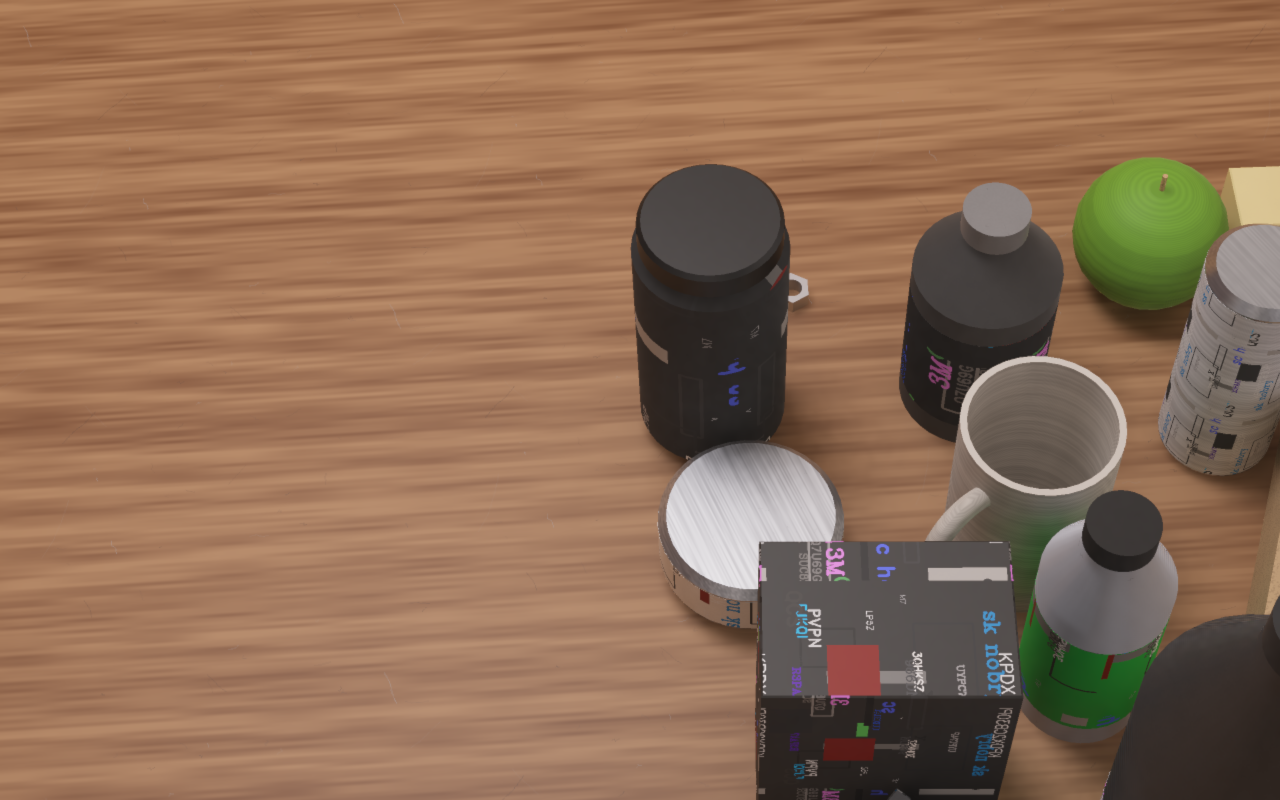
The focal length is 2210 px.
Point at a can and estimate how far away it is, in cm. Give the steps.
Pixel: (733, 520)
Edge pixels: (675, 592), (807, 457)
Apparent span = sqrt((807 - 675)**2 + (592 - 457)**2) = 189 px
Physical span ~ 8.8 cm
Distance from the camera = focal length * physical span / apparent span = 2210 * 8.8 / 189 = 102.9 cm
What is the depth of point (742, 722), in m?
0.985
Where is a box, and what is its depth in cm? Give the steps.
Pixel: (885, 669)
Edge pixels: (756, 670), (1020, 670)
Apparent span = 1020 - 756 = 264 px
Physical span ~ 9.8 cm
Distance from the camera = focal length * physical span / apparent span = 2210 * 9.8 / 264 = 82.0 cm
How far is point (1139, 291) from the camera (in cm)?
106.3
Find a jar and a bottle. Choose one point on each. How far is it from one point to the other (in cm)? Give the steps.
Jar: at (710, 308), depth ~ 94.9 cm
Bottle: at (1096, 619), depth ~ 88.7 cm
Gap across the image ~ 19.9 cm
Depth gap = 94.9 - 88.7 = 6.2 cm
Straight-line distance = sqrt(gap across the image**2 + depth gap**2) = sqrt(19.9**2 + 6.2**2) = 20.8 cm
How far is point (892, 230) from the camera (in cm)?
113.3
